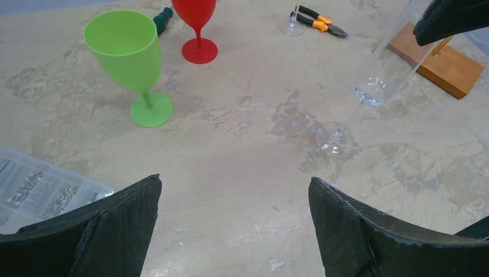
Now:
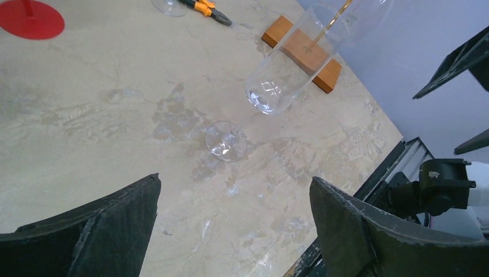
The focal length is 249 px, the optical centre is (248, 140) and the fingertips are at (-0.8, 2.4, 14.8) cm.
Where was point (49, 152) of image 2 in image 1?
[203, 138]
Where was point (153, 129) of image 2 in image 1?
[272, 127]
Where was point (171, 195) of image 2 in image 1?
[282, 180]
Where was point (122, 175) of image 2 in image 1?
[247, 159]
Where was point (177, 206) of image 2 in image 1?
[285, 190]
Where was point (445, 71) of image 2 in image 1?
out of view
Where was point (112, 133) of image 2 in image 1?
[242, 128]
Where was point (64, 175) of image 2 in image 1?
[211, 154]
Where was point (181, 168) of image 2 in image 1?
[291, 159]
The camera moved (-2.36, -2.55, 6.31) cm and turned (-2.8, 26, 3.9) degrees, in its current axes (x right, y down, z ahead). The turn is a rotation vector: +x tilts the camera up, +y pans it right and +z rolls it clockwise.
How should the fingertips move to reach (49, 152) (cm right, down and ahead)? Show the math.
Match in image 1: (203, 138)
Lens distortion: small
Without the rotation = (203, 138) rotated by (2.8, -26, -3.9) degrees = (65, 132)
Shift in y = 132 - 152 = -20 px
Pixels from centre = 132 - 140 = -8 px
Depth = (focal length * move down - pixels from centre * move ahead) / shift = (249 * (-2.55) - (-8) * 6.31) / (-20) = (-634.95 - (-50.48)) / (-20) = -584.47 / (-20) = 29.2 cm
Right of the camera ~ -23.7 cm
Down from the camera ~ 1.4 cm
Offset = (right, down, depth) - fingertips = (-23.7, 1.4, 29.2) - (-0.8, 2.4, 14.8) = (-22.9, -1.0, 14.4) cm
Is that point where the fingertips would close? no
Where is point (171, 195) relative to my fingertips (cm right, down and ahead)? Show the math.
Match in image 1: (282, 180)
Lens distortion: small
Without the rotation = (282, 180) rotated by (2.8, -26, -3.9) degrees = (169, 170)
Shift in y = 170 - 195 = -25 px
Pixels from centre = 170 - 140 = 30 px
Depth = (focal length * move down - pixels from centre * move ahead) / shift = (249 * (-2.55) - 30 * 6.31) / (-25) = (-634.95 - 189.3) / (-25) = -824.25 / (-25) = 33.0 cm
Right of the camera = (x - centre x) * depth / focal length = (171 - 248) * 33.0 / 249 = -10.2 cm
Down from the camera = (y - centre y) * depth / focal length = (195 - 140) * 33.0 / 249 = 7.3 cm
Offset = (right, down, depth) - fingertips = (-10.2, 7.3, 33.0) - (-0.8, 2.4, 14.8) = (-9.4, 4.9, 18.2) cm
Is that point where the fingertips would close? no
